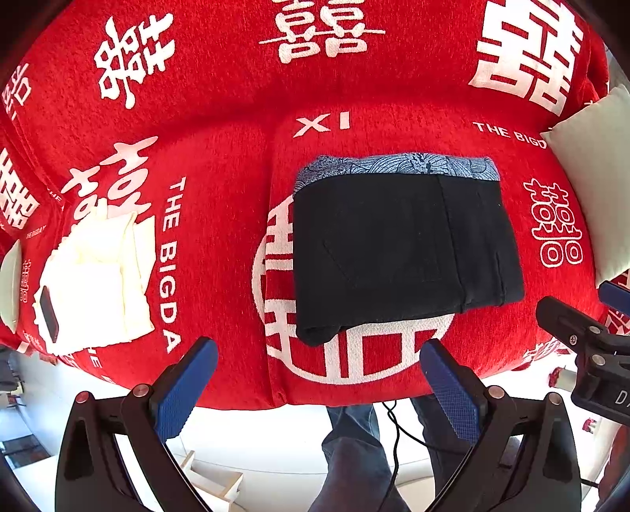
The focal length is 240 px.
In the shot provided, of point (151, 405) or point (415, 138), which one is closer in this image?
point (151, 405)

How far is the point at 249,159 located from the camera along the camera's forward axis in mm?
396

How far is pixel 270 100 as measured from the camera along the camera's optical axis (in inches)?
14.41

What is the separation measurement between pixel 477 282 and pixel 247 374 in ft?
1.06

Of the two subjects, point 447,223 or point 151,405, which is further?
point 447,223

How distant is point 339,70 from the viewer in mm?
310

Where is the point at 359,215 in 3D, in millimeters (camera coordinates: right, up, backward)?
(47, 57, -258)

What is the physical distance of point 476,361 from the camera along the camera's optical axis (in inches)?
11.38

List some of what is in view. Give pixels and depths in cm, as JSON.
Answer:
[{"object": "blue patterned folded garment", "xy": [394, 167], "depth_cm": 26.0}, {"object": "black folded pants", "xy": [402, 252], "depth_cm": 24.6}]

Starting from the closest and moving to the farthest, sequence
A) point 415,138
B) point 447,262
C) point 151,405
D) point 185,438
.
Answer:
point 151,405
point 447,262
point 415,138
point 185,438

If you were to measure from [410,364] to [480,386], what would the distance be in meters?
0.25

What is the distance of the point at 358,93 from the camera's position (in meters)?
0.36

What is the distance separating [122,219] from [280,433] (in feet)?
3.19

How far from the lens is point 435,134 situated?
347 millimetres

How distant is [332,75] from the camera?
1.051 ft

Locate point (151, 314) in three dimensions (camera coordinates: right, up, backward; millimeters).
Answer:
(-268, -74, -323)

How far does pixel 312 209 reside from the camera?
27.0 cm

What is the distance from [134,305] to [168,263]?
9.9 centimetres
